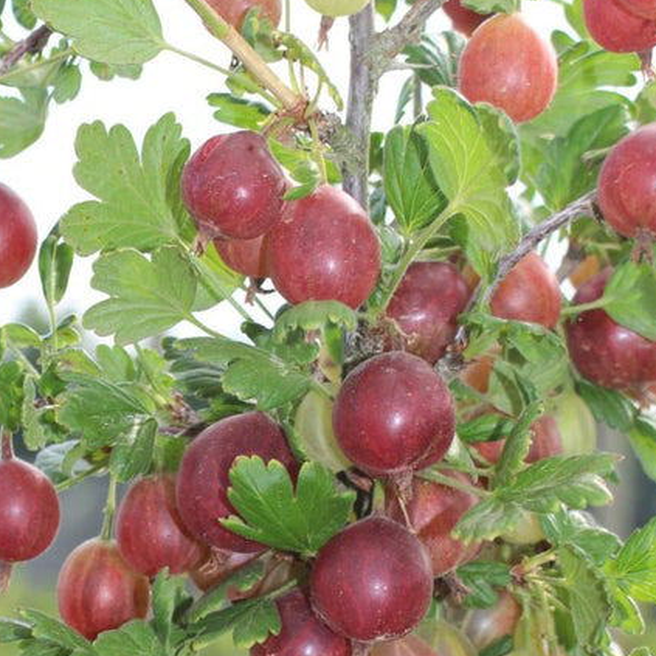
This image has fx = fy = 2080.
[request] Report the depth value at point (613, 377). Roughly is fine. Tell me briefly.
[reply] Roughly 0.42 meters.
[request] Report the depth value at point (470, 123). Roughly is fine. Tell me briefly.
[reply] Roughly 0.37 meters.
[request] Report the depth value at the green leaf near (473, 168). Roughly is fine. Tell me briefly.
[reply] Roughly 0.37 meters.
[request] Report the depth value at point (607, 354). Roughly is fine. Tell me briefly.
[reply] Roughly 0.42 meters.
